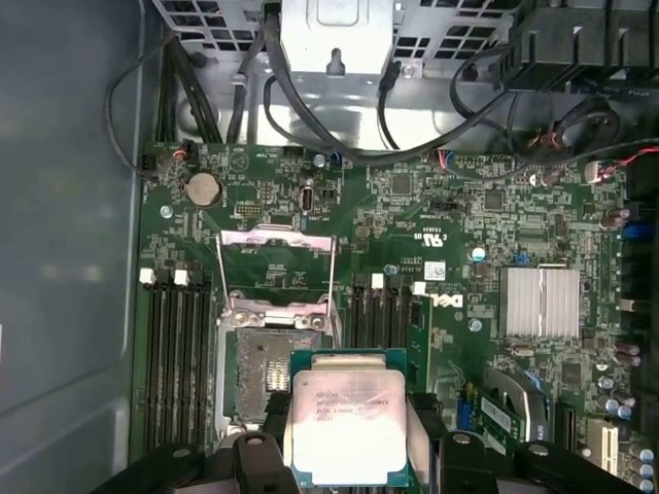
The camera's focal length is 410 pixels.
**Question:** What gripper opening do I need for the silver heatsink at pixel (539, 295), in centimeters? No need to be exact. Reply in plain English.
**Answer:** 5 centimeters wide.

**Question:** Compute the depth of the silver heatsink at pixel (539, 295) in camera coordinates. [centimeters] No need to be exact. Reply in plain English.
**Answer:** Estimated at 24 centimeters.

